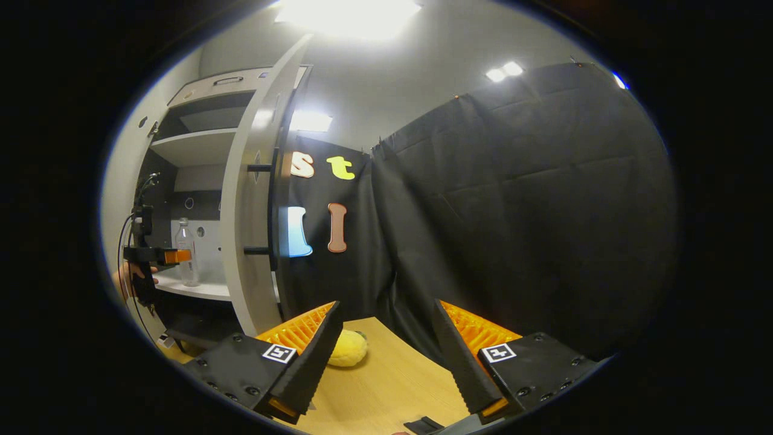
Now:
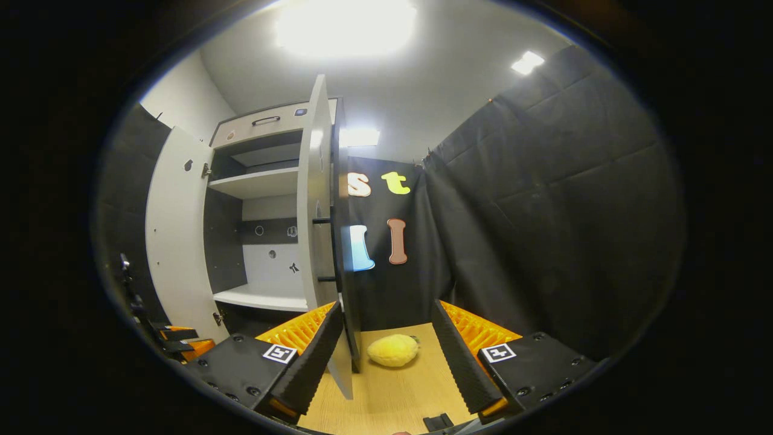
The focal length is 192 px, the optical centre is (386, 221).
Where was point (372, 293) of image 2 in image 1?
[308, 283]
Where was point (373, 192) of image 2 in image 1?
[316, 174]
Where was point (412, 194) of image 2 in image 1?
[356, 181]
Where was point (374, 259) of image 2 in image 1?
[312, 245]
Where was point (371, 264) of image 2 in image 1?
[308, 251]
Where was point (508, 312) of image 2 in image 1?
hidden
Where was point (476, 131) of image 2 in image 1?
[435, 124]
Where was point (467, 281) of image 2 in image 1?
[409, 274]
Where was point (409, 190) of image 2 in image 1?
[354, 176]
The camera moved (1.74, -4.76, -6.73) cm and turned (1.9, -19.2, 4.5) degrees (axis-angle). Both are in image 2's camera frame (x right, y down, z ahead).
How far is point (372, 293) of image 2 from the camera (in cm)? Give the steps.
Match in image 1: (308, 283)
Lens distortion: too large to triangulate
Depth by eye ≈ 103.0 cm
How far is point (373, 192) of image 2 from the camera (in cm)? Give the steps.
Match in image 1: (316, 174)
Lens distortion: too large to triangulate
Depth by eye ≈ 125.6 cm
